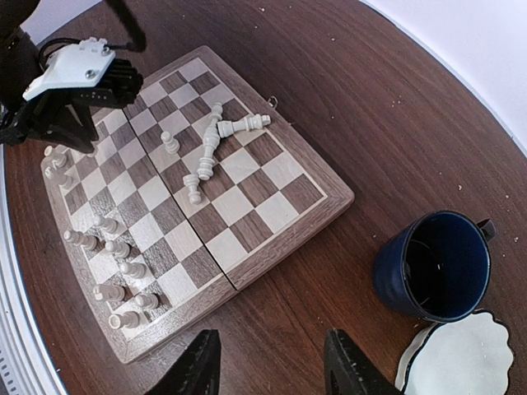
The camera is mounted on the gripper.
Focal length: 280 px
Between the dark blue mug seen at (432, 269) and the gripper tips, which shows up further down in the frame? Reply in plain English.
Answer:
In the frame, the gripper tips appear further down.
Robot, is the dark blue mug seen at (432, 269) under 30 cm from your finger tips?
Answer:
Yep.
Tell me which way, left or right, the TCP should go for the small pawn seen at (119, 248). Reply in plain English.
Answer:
Relative to my fingers, the small pawn seen at (119, 248) is on my left.
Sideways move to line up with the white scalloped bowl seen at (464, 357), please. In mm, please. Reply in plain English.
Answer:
The lateral shift required before the jaws line up with the white scalloped bowl seen at (464, 357) is 205 mm right.
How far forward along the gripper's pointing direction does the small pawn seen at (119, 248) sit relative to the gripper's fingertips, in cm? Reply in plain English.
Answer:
The approach depth from the fingertips to the small pawn seen at (119, 248) is about 14.2 cm.
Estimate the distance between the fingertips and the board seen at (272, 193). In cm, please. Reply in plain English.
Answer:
The Euclidean distance from the gripper fingertips to the board seen at (272, 193) is 18.3 cm.
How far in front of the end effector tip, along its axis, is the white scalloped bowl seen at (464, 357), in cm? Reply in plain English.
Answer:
Along where the gripper points, the separation between its tips and the white scalloped bowl seen at (464, 357) is 6.1 cm.
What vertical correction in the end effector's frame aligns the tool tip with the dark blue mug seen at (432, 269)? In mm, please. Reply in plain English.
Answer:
For the arm to point straight at the dark blue mug seen at (432, 269), its up/down shift in the gripper's own frame is 82 mm down.
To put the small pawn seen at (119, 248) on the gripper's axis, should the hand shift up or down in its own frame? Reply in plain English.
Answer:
In the end effector's frame, pointing straight at the small pawn seen at (119, 248) requires the gripper to move down.
